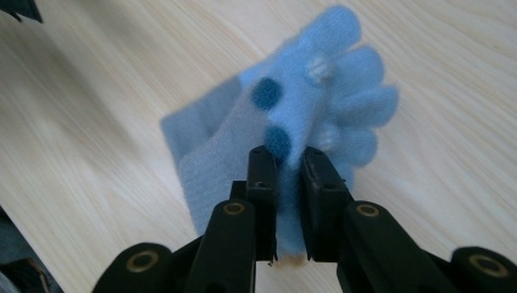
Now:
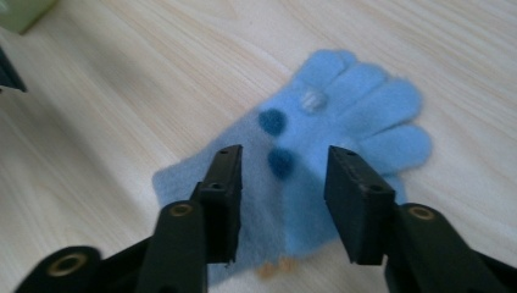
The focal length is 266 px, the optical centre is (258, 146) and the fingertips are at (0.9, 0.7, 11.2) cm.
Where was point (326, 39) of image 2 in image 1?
[289, 29]
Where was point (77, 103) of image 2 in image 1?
[78, 48]
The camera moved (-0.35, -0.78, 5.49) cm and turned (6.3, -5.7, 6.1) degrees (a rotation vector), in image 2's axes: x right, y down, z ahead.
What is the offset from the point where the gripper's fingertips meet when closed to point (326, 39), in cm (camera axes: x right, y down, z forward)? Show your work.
In image 1: (289, 29)
Lens distortion: small
Corrected for the turn = (289, 29) rotated by (-6.3, 5.7, -6.1) degrees = (303, 57)
Disparity in x = 303 - 326 = -23 px
Pixels from centre = 303 - 258 = 45 px
Depth = (focal length × move right - pixels from centre × move ahead) / disparity = (266 × (-0.35) - 45 × 5.49) / (-23) = (-93.1 - 247.05) / (-23) = -340.15 / (-23) = 14.8 cm
Right of the camera = (x - centre x) × depth / focal length = (326 - 258) × 14.8 / 266 = 3.8 cm
Down from the camera = (y - centre y) × depth / focal length = (39 - 146) × 14.8 / 266 = -6.0 cm
From the fingertips = (right, down, depth) - fingertips = (3.8, -6.0, 14.8) - (0.9, 0.7, 11.2) = (2.9, -6.7, 3.6) cm
Between the fingers? no
